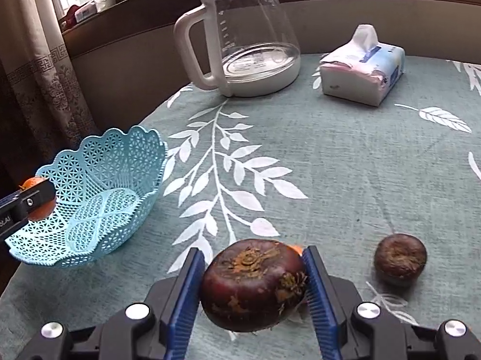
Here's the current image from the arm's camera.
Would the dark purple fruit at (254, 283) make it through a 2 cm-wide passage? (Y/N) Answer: N.
